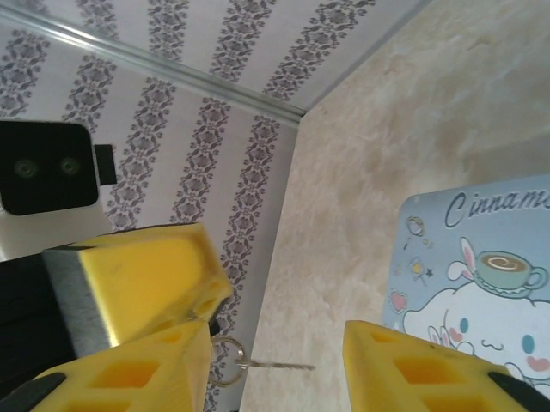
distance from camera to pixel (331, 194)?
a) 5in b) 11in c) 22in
c)
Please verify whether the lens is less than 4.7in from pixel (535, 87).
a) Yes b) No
b)
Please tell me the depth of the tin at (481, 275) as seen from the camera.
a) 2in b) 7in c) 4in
b)
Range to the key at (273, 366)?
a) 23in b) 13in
a)
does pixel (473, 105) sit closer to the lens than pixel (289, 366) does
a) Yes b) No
a)
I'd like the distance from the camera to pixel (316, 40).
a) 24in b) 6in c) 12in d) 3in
a)
